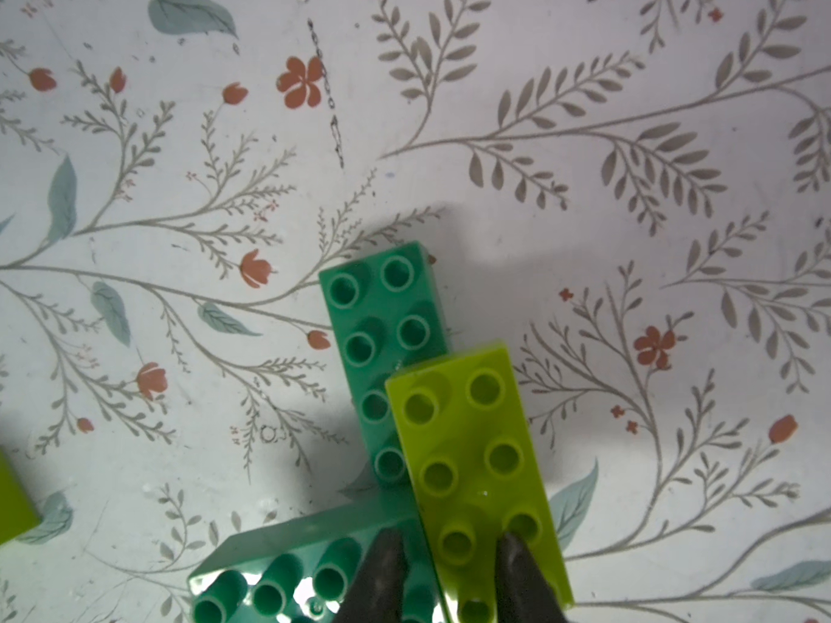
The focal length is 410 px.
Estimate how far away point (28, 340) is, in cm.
14.9
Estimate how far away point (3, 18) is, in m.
0.143
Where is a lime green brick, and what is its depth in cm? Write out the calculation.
Position in the image: (457, 409)
Edge pixels: (419, 506), (540, 474)
Span in the image = √((540 − 419)² + (506 − 474)²) = 125 px
Actual span ≈ 3.0 cm
Depth = focal length × actual span / span in the image = 410 × 3.0 / 125 = 9.8 cm
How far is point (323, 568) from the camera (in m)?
0.103
